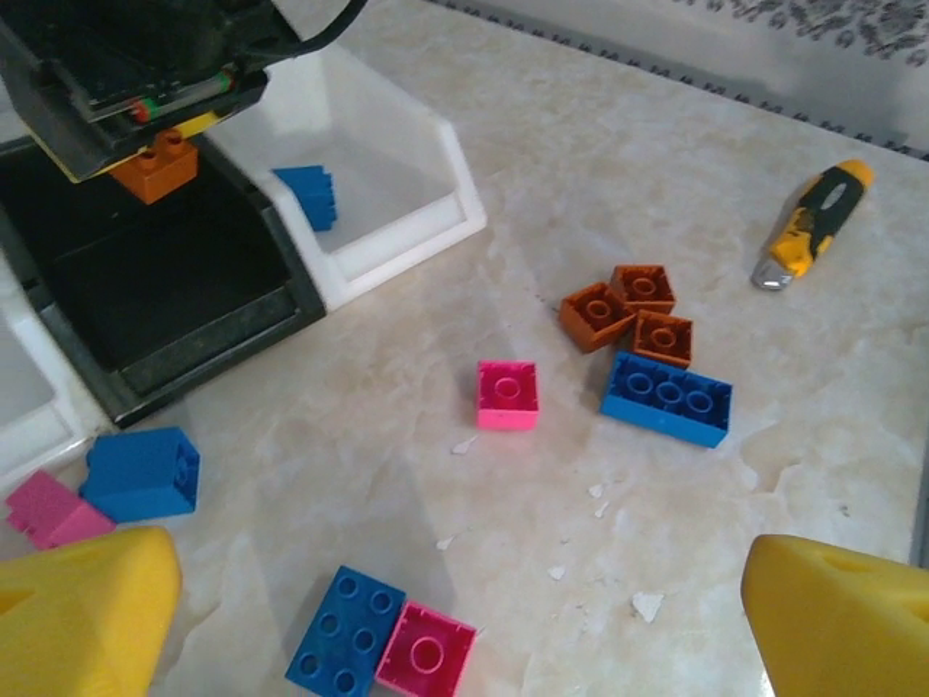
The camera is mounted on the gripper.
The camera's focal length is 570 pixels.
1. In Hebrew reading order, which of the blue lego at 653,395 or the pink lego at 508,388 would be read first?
the blue lego
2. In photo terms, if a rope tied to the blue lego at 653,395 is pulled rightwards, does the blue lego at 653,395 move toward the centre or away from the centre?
away from the centre
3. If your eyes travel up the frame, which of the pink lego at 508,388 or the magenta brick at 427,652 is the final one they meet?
the pink lego
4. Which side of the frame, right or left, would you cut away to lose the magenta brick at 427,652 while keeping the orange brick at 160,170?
right
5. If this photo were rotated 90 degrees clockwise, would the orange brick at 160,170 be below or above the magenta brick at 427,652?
above
